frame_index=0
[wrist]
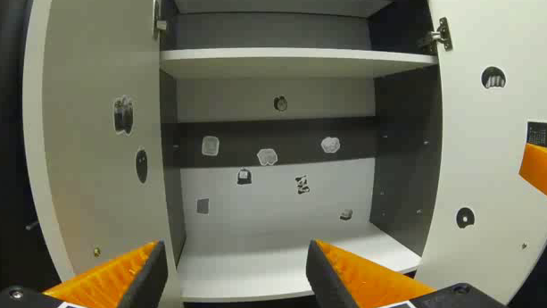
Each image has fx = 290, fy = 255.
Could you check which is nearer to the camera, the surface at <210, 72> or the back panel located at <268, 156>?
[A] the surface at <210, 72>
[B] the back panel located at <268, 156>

[A] the surface at <210, 72>

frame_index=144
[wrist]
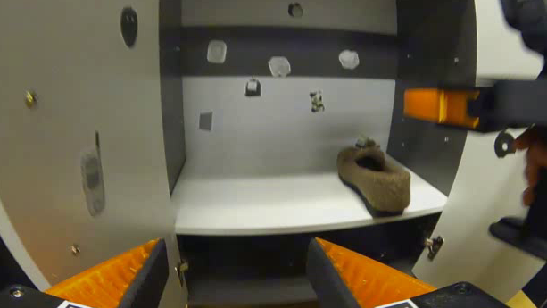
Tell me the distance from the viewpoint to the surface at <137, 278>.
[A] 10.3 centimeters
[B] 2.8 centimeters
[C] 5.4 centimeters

[A] 10.3 centimeters

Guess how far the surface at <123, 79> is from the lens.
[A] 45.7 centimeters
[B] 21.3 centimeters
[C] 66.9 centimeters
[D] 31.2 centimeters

[B] 21.3 centimeters

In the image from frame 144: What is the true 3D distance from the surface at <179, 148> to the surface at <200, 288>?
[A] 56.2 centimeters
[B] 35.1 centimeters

[B] 35.1 centimeters

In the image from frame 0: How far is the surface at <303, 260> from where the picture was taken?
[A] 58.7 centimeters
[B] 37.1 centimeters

[A] 58.7 centimeters

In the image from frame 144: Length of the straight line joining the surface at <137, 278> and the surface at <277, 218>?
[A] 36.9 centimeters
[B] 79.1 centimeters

[A] 36.9 centimeters

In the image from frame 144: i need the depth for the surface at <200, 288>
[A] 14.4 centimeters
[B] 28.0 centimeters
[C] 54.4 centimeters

[C] 54.4 centimeters

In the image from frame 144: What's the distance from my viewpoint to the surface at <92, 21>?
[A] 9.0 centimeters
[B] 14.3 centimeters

[B] 14.3 centimeters

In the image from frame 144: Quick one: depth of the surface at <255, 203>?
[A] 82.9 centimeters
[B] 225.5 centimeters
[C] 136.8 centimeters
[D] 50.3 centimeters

[D] 50.3 centimeters

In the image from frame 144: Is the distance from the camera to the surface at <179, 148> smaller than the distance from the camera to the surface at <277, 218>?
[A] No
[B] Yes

[A] No

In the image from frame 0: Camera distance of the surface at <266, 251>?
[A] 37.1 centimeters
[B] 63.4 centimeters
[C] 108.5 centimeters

[B] 63.4 centimeters

